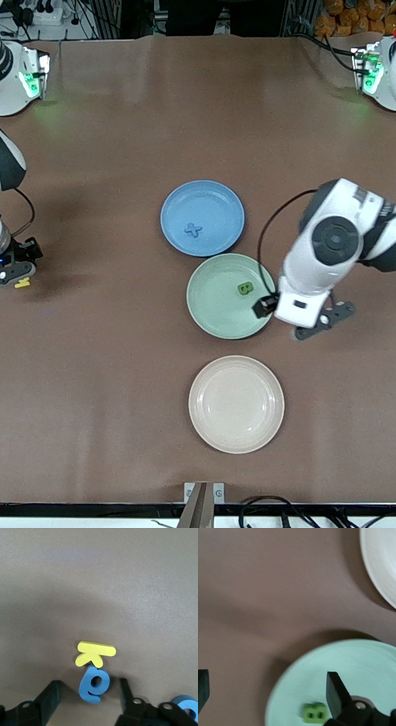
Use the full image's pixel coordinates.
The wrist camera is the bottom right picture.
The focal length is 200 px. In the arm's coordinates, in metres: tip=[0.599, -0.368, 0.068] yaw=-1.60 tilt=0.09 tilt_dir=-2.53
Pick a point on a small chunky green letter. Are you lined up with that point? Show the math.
Small chunky green letter: at (314, 713)
Spot straight below the gripper: (268, 648)
Offset right in the picture ≈ 0.053 m
Offset up in the picture ≈ -0.081 m
Picture right, in the arm's axes = (cos(yaw), sin(yaw)) = (cos(-1.60), sin(-1.60)) = (-0.029, -1.000)
Picture up, in the arm's axes = (-sin(yaw), cos(yaw)) = (1.000, -0.029)
Move = offset right × picture right + offset up × picture up = 0.053 × (-0.029, -1.000) + (-0.081) × (1.000, -0.029) = (-0.083, -0.051) m
Goal = tip + move = (0.599, -0.368) + (-0.083, -0.051) = (0.516, -0.419) m
Length of the move = √((-0.083)² + (-0.051)²) = 0.097 m
Lined up (within 0.02 m)? 0.097 ≥ 0.02, so no
